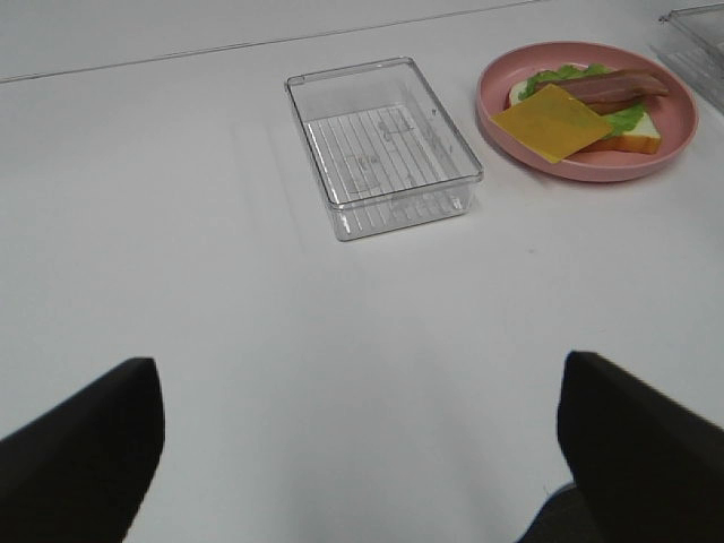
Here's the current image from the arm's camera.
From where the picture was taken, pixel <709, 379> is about 0.39 meters away.
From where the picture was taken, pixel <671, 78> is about 0.57 meters away.
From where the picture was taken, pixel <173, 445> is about 0.36 meters away.
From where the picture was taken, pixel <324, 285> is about 0.45 meters away.
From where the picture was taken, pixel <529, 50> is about 0.62 meters away.
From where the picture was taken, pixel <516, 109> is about 0.54 meters away.
